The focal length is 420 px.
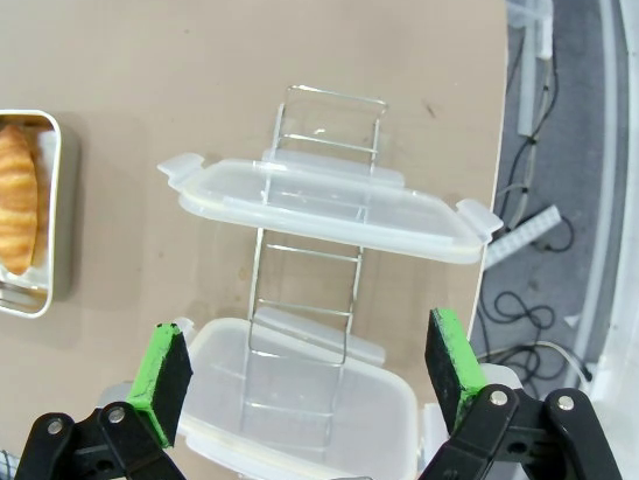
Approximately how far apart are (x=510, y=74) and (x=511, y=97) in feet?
0.270

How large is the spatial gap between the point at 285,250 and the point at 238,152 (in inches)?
3.78

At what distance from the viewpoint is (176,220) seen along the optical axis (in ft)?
1.211

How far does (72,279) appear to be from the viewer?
37.2 cm

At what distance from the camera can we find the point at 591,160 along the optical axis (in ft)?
4.250

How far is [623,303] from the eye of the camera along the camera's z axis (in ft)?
4.034

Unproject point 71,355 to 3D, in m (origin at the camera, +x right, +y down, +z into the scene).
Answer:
(-0.259, 0.122, 0.380)

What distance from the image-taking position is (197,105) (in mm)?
358

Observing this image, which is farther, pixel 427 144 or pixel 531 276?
pixel 531 276

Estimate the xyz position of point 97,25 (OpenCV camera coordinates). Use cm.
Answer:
(-22.0, -21.2, 34.2)

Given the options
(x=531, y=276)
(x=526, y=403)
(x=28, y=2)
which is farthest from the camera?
(x=531, y=276)

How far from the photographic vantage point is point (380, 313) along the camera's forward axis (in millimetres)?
386

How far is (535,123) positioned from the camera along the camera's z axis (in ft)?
4.171

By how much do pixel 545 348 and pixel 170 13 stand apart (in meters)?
1.542

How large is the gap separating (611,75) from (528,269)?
0.827m

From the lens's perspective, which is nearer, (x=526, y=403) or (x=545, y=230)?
(x=526, y=403)

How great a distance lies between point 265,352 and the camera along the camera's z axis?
38.2cm

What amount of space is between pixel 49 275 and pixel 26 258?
2.35 inches

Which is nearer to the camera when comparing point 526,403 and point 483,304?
point 526,403

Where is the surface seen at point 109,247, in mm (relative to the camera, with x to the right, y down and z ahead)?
(-200, 7, 369)

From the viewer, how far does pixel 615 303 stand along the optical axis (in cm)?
128.1

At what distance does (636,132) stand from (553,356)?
886mm

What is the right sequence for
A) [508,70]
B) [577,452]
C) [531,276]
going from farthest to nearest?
[531,276] → [508,70] → [577,452]
